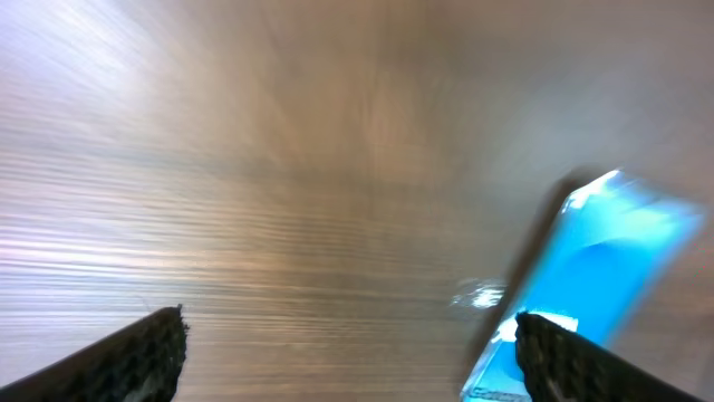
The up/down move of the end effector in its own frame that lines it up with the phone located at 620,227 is 2.0 centimeters down.
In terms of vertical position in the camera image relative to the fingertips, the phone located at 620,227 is further up.
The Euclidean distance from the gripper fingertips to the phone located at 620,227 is 16.3 centimeters.
